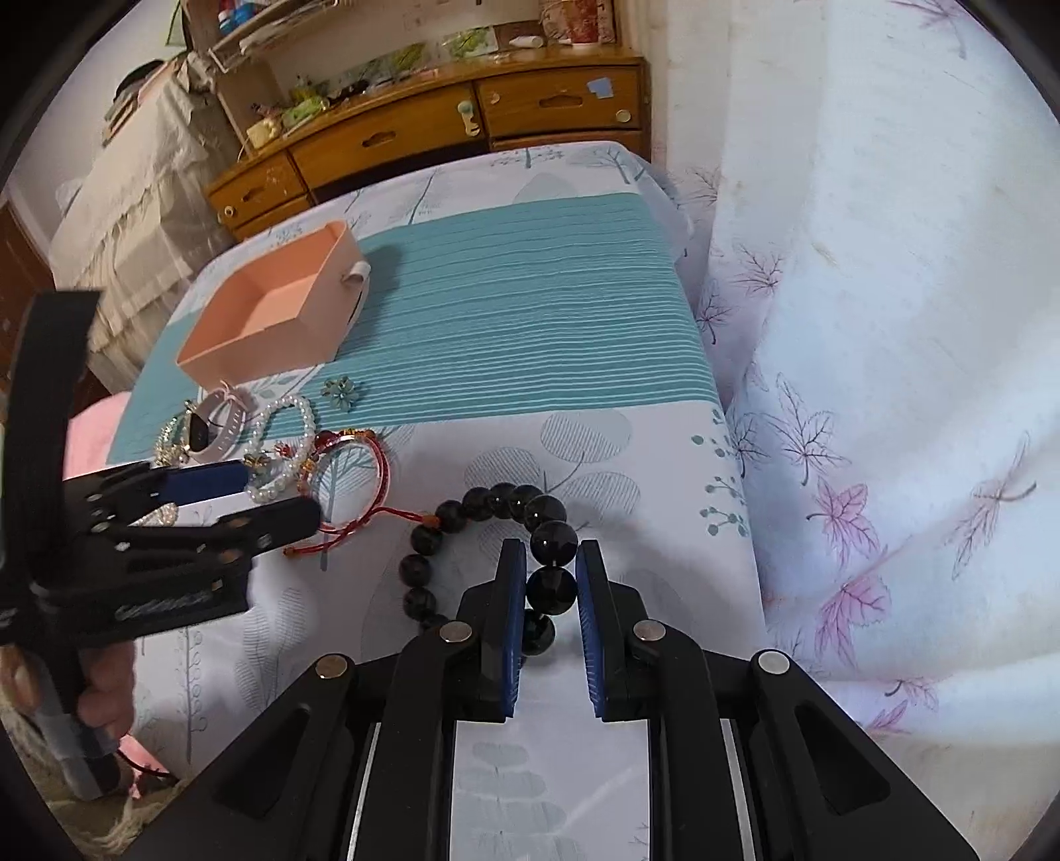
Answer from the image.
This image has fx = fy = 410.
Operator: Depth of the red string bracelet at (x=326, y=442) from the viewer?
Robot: Approx. 226 mm
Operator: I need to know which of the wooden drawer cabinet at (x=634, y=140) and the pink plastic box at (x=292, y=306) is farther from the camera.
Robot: The wooden drawer cabinet
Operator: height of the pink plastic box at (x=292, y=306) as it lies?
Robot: Approx. 49 mm
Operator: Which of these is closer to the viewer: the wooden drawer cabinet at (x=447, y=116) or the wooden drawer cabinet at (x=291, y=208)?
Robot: The wooden drawer cabinet at (x=447, y=116)
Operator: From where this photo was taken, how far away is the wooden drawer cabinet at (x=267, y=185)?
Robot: Approx. 710 mm
